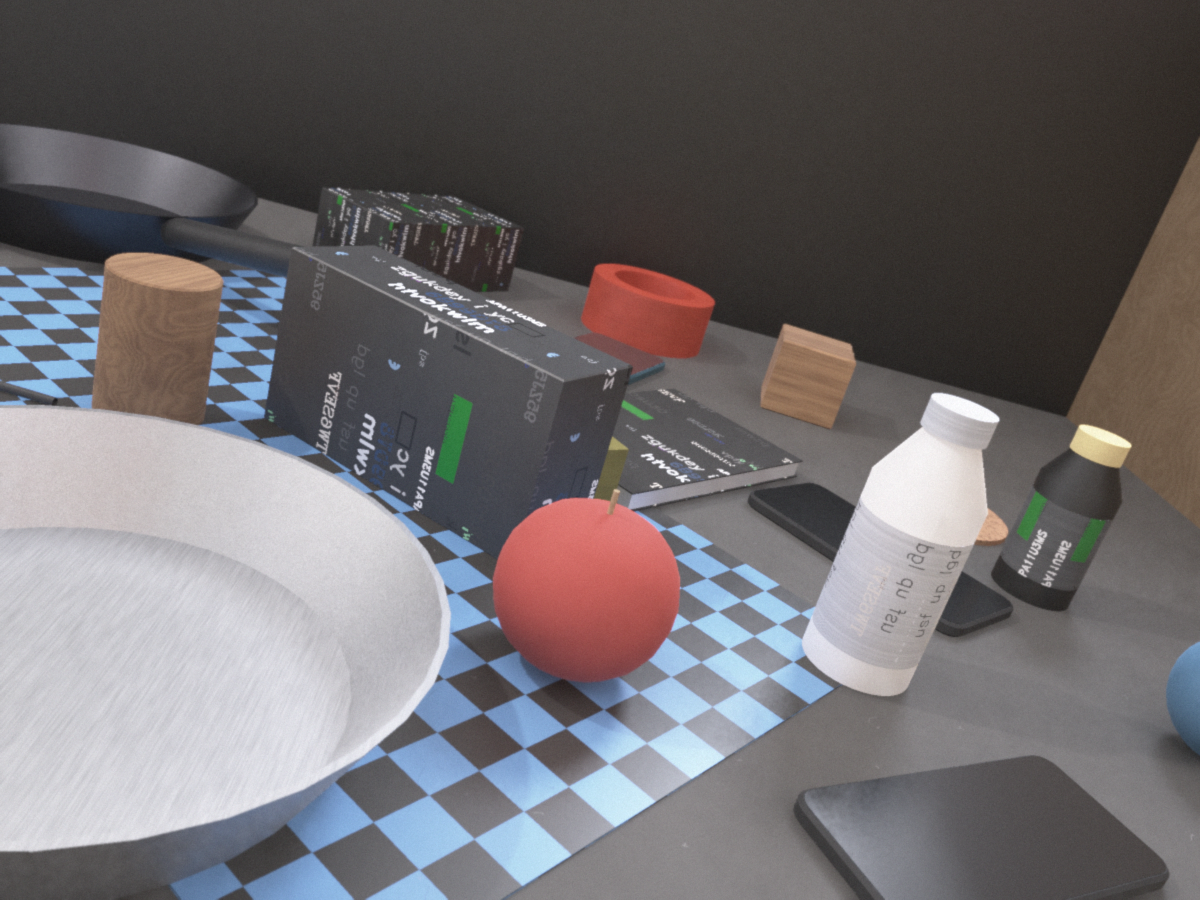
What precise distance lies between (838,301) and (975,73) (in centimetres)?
24.9

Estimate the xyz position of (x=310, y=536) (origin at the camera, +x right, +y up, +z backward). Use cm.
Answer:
(-11.9, -3.5, -42.4)

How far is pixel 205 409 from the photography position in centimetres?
54.7

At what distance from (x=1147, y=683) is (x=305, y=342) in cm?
49.3

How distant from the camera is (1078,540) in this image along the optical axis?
608 mm

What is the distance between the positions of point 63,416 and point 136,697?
0.140 meters

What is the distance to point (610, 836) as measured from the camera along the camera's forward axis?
349mm

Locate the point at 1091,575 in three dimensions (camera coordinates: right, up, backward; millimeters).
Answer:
(333, -85, -701)

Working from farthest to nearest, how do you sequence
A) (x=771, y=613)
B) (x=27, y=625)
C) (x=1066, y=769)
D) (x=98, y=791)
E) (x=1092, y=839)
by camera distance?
1. (x=771, y=613)
2. (x=1066, y=769)
3. (x=1092, y=839)
4. (x=27, y=625)
5. (x=98, y=791)

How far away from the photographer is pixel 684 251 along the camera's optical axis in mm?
1053

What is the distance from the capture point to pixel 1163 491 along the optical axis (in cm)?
93.1

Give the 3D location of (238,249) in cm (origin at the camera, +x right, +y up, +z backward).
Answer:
(-23.4, 13.0, -67.1)

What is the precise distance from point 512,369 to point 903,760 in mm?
240

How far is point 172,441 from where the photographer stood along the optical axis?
1.424ft

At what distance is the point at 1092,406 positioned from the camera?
107.7 cm

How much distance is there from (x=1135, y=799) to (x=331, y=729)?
1.152ft

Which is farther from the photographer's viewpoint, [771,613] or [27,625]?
[771,613]

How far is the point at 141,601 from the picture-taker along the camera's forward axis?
0.387 metres

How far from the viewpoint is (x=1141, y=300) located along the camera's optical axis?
40.89 inches

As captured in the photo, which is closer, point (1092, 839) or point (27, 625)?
point (27, 625)

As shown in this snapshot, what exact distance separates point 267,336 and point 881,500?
0.425 metres

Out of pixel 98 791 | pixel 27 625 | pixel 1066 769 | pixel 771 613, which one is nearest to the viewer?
pixel 98 791

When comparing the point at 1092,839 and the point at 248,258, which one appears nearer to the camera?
the point at 1092,839
